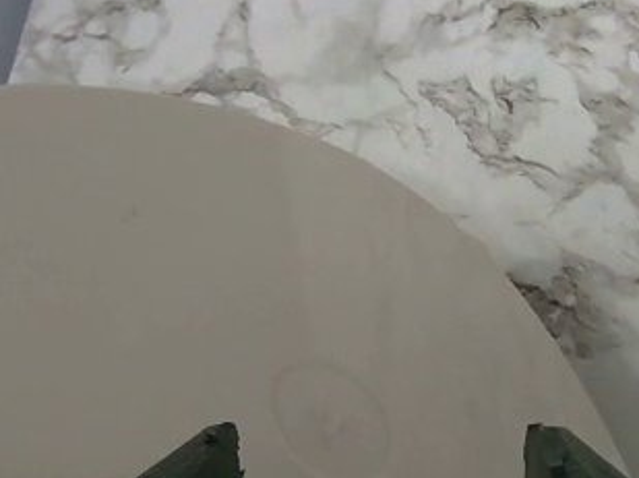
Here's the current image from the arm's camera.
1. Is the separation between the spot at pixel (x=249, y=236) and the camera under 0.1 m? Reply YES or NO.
NO.
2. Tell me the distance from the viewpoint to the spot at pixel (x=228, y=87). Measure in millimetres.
503 mm.
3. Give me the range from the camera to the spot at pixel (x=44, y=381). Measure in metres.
0.169 m.
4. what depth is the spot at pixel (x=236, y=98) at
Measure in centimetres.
49.5 cm.
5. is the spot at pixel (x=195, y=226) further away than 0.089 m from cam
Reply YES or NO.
YES.
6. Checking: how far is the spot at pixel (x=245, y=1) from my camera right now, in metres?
0.505 m.
